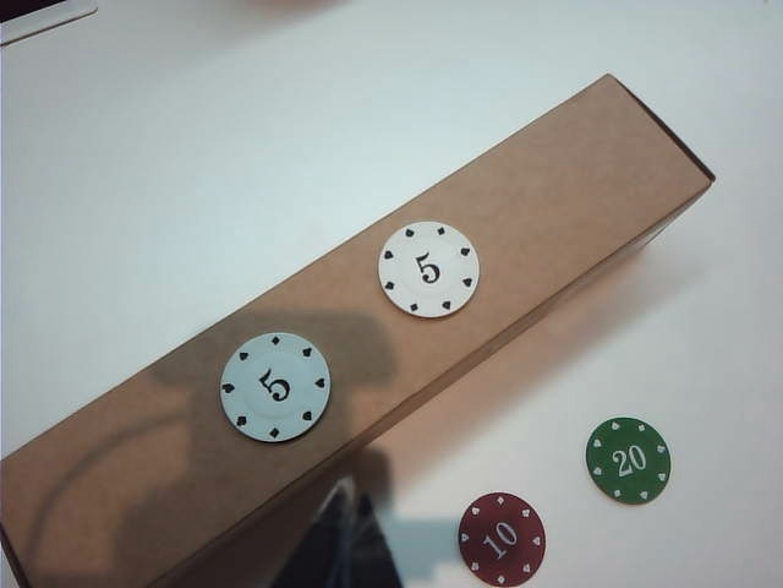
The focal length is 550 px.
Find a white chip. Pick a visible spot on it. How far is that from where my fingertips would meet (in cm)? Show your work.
Where the fingertips would meet: pixel (347, 518), depth ≈ 9.5 cm
White chip: pixel (275, 385), depth ≈ 19.7 cm
Forward = object depth − fingertip depth = 19.7 − 9.5 = 10.2 cm
Right of the fingertips ≈ -3.6 cm
Down from the fingertips ≈ -0.6 cm
Distance = √(forward² + right² + down²) = √(10.2² + (-3.6)² + (-0.6)²) = 10.8 cm
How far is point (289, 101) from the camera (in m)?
0.308
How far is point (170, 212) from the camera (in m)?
0.288
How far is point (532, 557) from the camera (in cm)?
24.8
